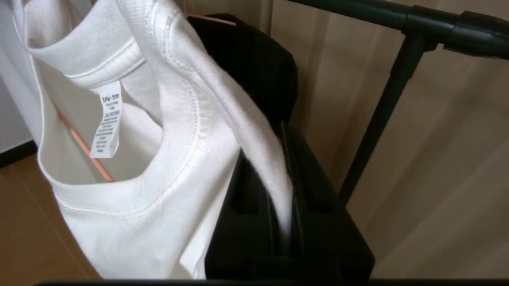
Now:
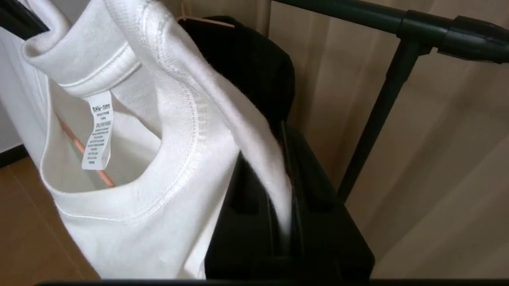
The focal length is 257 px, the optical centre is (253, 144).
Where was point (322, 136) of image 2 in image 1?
[323, 135]
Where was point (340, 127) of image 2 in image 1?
[342, 126]
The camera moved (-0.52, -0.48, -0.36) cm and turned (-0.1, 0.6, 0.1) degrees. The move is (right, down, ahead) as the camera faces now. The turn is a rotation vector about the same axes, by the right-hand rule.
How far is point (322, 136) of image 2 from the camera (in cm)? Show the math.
In image 1: (323, 135)
Lens distortion: small
Without the rotation = (323, 135) rotated by (0.1, -0.6, -0.1) degrees = (320, 134)
Shift in x = 320 - 322 = -2 px, too small to triangulate
Depth: about 88.4 cm
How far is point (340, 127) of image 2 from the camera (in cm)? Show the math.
In image 1: (342, 126)
Lens distortion: small
Without the rotation = (342, 126) rotated by (0.1, -0.6, -0.1) degrees = (339, 125)
Shift in y = 125 - 127 = -2 px, too small to triangulate
Depth: about 81.8 cm
